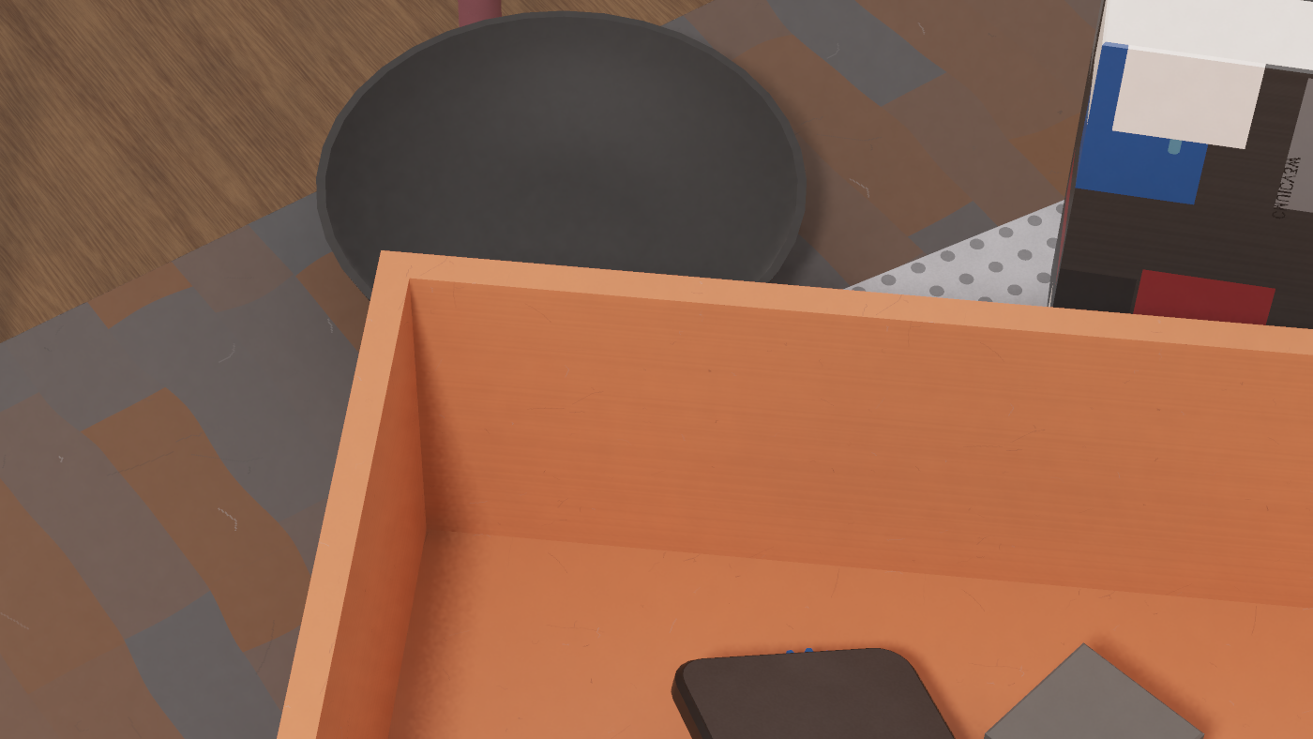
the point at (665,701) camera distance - 863 mm.
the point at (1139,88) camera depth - 832 mm.
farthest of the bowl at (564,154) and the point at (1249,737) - The bowl at (564,154).
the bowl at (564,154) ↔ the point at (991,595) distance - 229 mm.
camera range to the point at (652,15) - 2189 mm.
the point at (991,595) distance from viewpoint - 890 mm.
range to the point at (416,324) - 828 mm.
